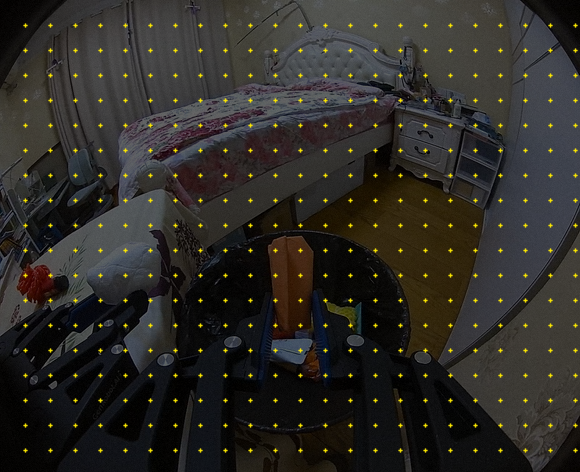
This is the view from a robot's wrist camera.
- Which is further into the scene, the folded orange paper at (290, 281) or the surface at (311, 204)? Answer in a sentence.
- The surface at (311, 204) sits farther back.
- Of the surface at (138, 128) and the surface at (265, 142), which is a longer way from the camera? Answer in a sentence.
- The surface at (138, 128) sits farther back.
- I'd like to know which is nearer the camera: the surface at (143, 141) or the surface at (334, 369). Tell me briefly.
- The surface at (334, 369), by the look of it.
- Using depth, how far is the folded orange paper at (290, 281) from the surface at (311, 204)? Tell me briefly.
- Best guess: 113.9 cm.
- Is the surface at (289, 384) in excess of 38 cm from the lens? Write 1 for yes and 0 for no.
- 0
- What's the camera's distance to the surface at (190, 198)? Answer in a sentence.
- The surface at (190, 198) sits about 61.5 cm away.
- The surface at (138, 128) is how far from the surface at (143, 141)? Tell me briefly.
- Around 82.4 cm.
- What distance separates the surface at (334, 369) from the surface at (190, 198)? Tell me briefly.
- Around 66.1 cm, point to point.
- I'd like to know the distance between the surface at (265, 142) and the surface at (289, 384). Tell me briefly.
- Somewhere around 77.2 cm.
